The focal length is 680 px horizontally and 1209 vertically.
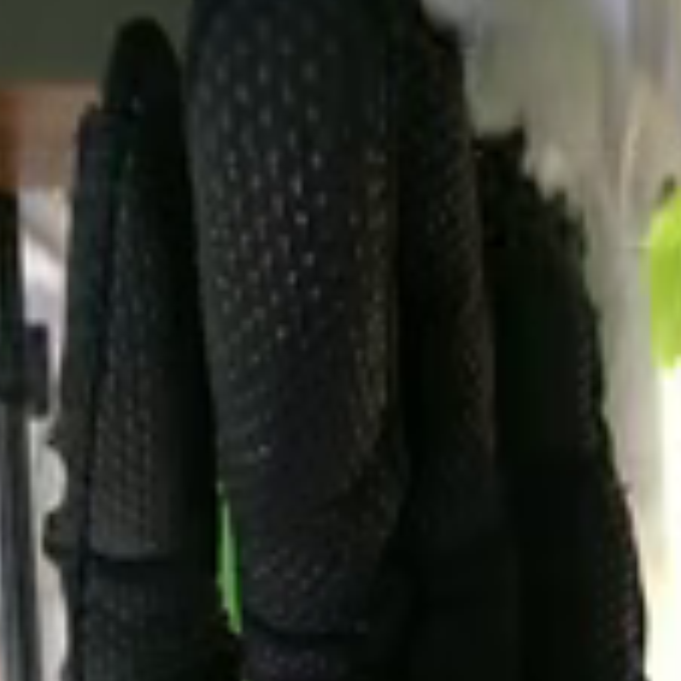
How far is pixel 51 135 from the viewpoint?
1.091ft

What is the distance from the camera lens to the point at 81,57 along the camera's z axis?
278mm

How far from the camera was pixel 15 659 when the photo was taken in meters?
0.40

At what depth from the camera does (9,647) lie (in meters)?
0.41

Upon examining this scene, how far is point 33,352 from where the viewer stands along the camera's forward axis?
0.41 meters

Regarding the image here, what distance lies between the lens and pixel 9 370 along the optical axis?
403 mm

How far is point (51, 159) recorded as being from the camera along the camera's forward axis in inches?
14.38

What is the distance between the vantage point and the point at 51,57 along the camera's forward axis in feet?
0.90

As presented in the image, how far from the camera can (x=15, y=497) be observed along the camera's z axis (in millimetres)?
407
